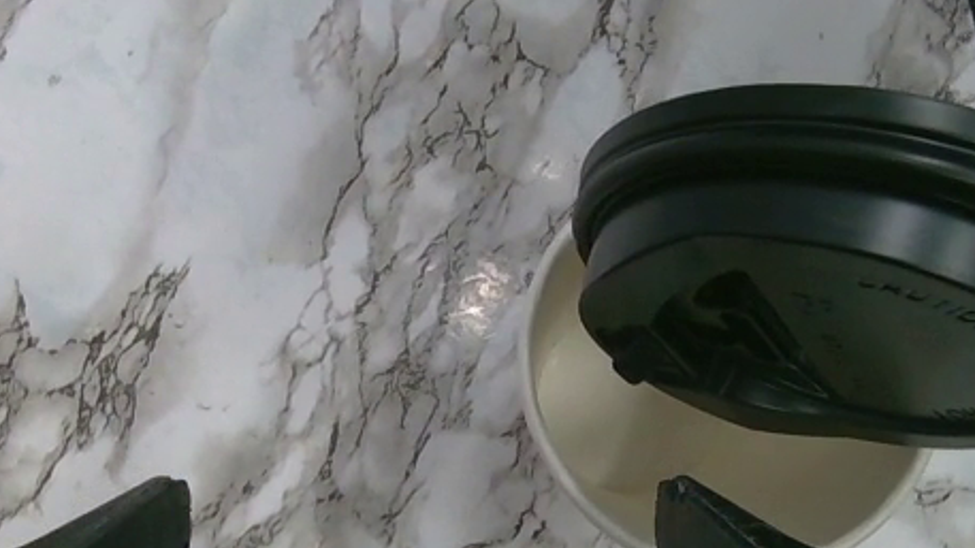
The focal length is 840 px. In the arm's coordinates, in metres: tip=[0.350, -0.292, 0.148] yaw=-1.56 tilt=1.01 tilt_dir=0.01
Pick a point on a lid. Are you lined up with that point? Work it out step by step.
Lid: pixel (835, 261)
Spot straight below the gripper: (437, 505)
Gap right in the picture ~ 0.057 m
Gap up in the picture ~ 0.030 m
Picture right, in the arm's axes = (cos(yaw), sin(yaw)) = (cos(-1.56), sin(-1.56)) = (0.011, -1.000)
Picture up, in the arm's axes = (-sin(yaw), cos(yaw)) = (1.000, 0.011)
Move = gap right * picture right + gap up * picture up = 0.057 * (0.011, -1.000) + 0.030 * (1.000, 0.011) = (0.031, -0.057) m
Target = tip + move = (0.350, -0.292) + (0.031, -0.057) = (0.381, -0.349) m
Length of the move = sqrt(0.031**2 + (-0.057)**2) = 0.065 m
Lined up (within 0.02 m)? 0.065 >= 0.02, so no
